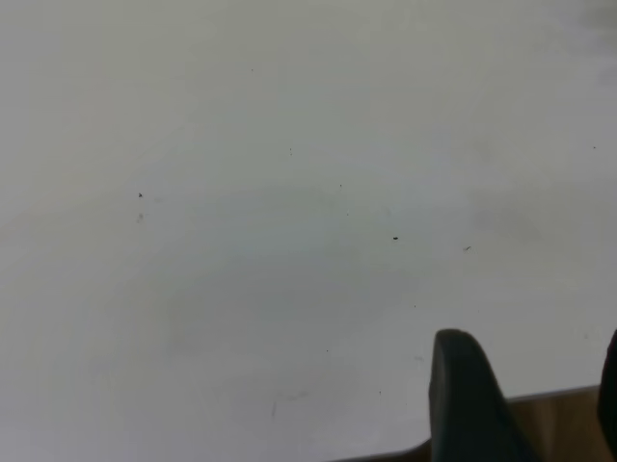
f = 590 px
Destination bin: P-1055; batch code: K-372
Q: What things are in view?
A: A pale, speckled surface, two dark gripper fingers and a brown area past the surface's edge.
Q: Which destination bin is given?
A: The destination bin is P-1055.
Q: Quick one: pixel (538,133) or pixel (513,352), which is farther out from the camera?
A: Pixel (538,133)
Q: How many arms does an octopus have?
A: An octopus has eight arms.
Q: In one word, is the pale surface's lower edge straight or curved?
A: Straight
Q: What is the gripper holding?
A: The gripper doesn't appear to be holding anything.
